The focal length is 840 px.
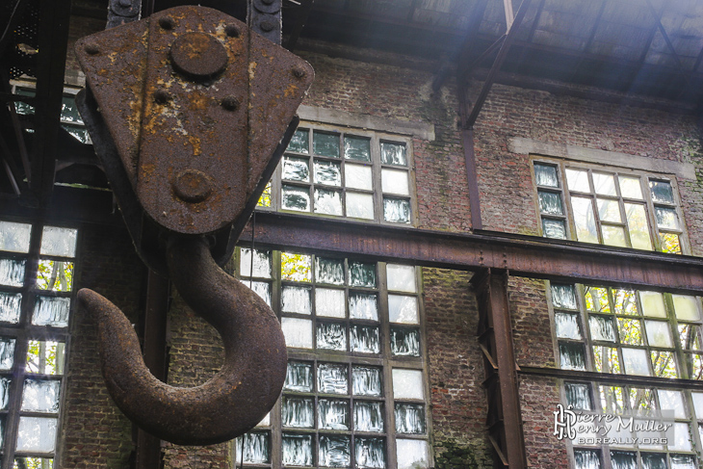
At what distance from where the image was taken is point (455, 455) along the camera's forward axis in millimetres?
8562

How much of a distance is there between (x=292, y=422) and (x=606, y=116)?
240 inches

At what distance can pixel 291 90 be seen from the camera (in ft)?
6.09

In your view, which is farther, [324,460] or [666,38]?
[666,38]

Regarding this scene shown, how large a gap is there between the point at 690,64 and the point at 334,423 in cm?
699

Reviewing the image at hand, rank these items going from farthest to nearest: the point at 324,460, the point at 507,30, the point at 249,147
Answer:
the point at 507,30
the point at 324,460
the point at 249,147

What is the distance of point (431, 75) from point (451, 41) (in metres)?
0.49

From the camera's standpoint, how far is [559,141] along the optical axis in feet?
35.6

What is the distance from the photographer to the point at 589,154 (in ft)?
35.6

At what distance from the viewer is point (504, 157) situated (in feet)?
34.5

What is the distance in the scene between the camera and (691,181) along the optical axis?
36.7ft

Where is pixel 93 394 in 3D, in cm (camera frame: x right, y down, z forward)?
(-241, 150, 787)

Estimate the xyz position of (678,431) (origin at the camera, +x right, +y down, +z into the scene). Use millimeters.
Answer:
(3617, 2184, 9289)

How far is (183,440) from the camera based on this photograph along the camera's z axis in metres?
1.57

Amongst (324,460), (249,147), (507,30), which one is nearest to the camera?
(249,147)

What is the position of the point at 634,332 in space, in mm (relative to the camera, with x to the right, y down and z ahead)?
(3264, 1134, 9695)

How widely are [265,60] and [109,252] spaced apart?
702 cm

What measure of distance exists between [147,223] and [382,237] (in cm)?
687

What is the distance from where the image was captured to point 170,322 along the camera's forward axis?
26.9ft

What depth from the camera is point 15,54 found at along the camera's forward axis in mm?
6270

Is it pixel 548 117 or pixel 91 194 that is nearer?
pixel 91 194

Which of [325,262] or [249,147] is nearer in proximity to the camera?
[249,147]

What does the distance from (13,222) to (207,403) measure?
7.52 m
